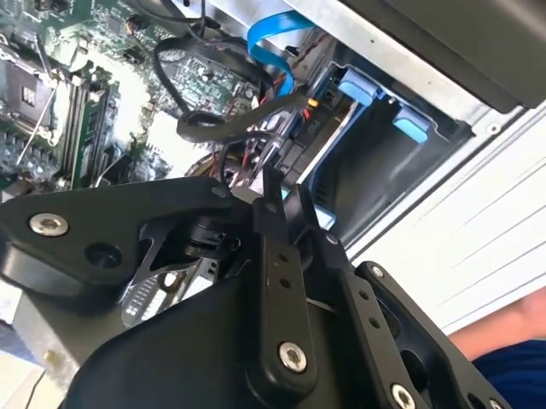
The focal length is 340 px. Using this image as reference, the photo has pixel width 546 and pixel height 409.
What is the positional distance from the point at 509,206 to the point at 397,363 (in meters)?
0.337

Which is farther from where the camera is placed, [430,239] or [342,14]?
[430,239]

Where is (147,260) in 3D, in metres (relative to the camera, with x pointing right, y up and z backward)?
(-0.034, -0.016, -0.092)

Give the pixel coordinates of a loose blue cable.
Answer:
(273, 31)

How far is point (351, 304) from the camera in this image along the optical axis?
86mm

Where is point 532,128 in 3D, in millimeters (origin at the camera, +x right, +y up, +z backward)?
(225, 64, -288)

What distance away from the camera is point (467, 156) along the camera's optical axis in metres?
0.146

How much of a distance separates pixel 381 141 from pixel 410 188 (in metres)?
0.081

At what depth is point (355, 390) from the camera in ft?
0.231

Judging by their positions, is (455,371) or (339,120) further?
(339,120)

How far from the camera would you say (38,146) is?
0.392m

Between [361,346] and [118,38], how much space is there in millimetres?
327

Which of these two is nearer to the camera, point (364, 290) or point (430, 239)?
point (364, 290)

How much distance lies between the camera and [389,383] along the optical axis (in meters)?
0.067

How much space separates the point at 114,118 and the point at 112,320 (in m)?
0.324

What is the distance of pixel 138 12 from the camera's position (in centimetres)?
28.4

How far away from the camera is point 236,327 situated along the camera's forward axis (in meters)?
0.075

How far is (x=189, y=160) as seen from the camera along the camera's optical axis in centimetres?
35.7
